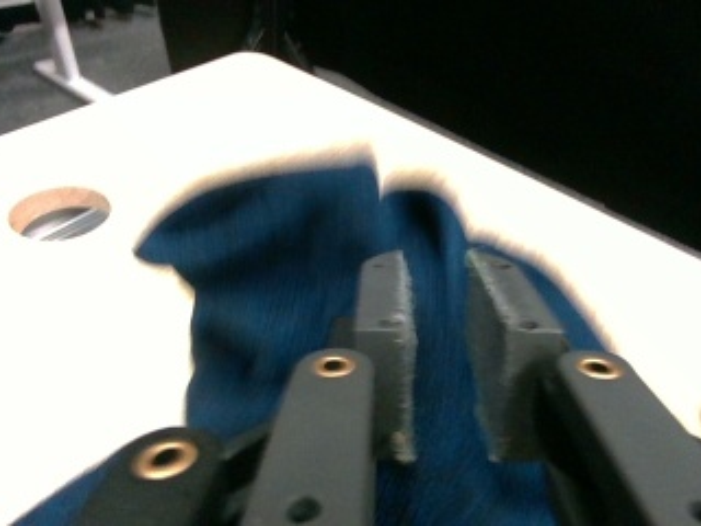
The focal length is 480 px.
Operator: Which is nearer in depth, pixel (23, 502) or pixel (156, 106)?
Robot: pixel (23, 502)
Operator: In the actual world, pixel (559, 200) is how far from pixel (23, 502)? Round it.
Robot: 15 inches
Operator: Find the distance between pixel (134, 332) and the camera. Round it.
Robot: 9 inches
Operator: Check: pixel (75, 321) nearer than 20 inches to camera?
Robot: yes
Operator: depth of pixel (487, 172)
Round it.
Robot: 15 inches
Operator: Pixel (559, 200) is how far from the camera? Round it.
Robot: 15 inches
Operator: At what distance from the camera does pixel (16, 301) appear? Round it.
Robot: 9 inches
